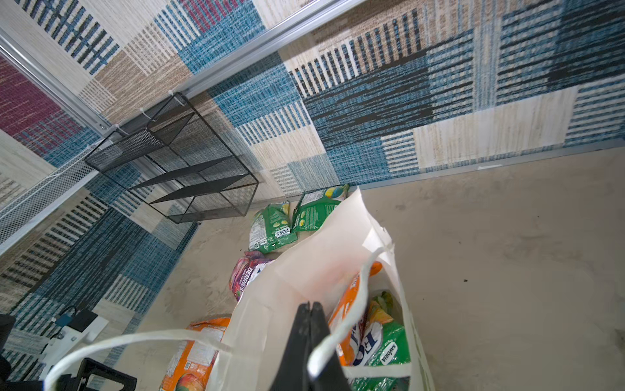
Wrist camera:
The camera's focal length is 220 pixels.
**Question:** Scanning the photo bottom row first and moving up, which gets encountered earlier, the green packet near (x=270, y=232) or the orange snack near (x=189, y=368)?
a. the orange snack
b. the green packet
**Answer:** a

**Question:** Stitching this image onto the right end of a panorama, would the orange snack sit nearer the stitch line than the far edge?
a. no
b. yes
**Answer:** b

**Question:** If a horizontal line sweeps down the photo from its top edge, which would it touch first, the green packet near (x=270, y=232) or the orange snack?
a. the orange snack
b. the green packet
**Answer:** b

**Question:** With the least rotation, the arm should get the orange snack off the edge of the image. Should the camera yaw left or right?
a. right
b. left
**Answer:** a

